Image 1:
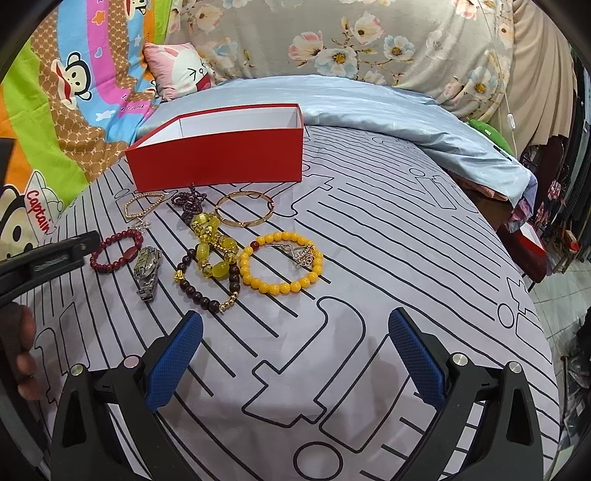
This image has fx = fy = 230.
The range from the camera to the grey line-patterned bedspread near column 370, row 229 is 8.0 inches.
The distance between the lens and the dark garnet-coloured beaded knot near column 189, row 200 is 8.7 inches.
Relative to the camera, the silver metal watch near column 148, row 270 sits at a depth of 5.9 inches.
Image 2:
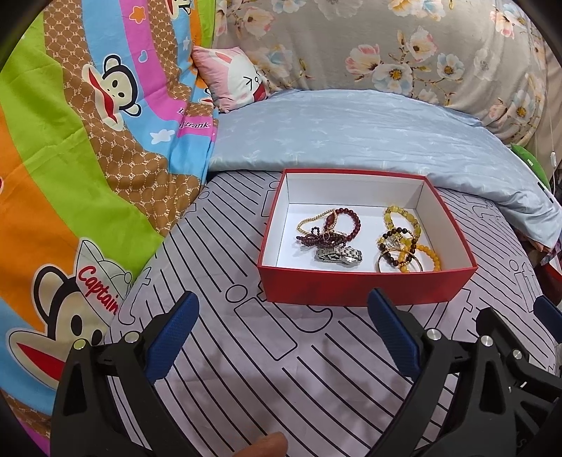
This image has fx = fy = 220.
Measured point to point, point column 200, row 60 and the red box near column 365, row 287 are 38.0 inches apart.
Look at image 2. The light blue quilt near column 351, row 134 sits 19.4 inches from the camera.
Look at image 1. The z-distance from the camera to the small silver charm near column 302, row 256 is 7.1 inches.
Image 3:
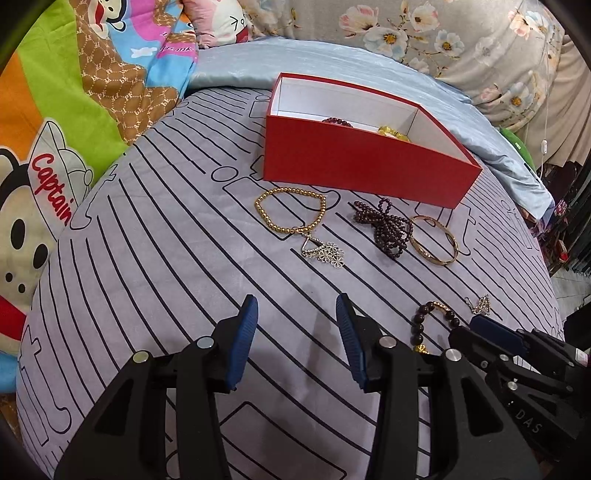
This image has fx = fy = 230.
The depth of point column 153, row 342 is 4.3 inches.
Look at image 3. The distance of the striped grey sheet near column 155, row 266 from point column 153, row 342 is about 2.1 inches.
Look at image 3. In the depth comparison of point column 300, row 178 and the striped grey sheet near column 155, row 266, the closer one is the striped grey sheet near column 155, row 266.
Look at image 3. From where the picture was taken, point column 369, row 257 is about 6.7 inches away.
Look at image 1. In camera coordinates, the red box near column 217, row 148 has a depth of 8.8 inches.
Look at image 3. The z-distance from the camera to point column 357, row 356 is 2.9 inches.
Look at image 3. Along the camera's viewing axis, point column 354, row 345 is 3.2 inches out.
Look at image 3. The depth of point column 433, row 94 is 24.3 inches.
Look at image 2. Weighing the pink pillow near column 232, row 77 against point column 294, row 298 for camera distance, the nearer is point column 294, row 298.
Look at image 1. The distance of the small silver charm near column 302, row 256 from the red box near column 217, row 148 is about 6.0 inches.
